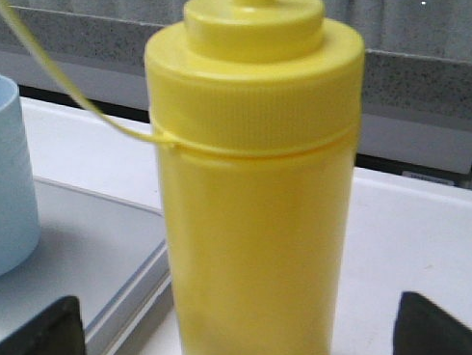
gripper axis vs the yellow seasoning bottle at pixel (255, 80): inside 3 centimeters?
No
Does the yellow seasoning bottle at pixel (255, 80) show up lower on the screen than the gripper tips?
No
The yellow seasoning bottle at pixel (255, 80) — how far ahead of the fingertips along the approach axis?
About 0.5 inches
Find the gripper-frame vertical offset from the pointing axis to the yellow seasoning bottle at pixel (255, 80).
2.3 inches up
